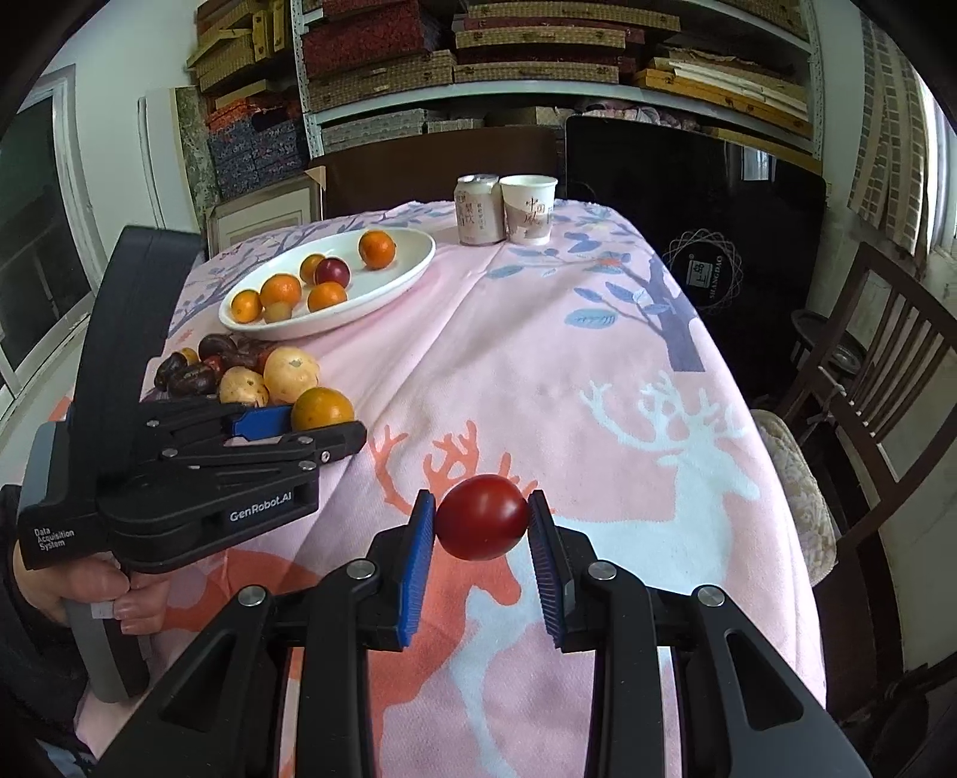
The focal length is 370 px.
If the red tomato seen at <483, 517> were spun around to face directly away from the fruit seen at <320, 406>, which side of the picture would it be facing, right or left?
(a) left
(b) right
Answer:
(b) right
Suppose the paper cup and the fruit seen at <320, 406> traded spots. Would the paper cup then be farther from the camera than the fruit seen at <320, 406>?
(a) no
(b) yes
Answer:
(a) no
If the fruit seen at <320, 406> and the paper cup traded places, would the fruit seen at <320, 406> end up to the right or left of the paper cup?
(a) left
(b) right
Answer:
(b) right
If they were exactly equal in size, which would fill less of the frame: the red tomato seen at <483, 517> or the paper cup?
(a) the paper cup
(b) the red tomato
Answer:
(a) the paper cup
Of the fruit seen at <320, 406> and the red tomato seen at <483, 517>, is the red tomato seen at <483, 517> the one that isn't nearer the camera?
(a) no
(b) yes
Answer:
(a) no
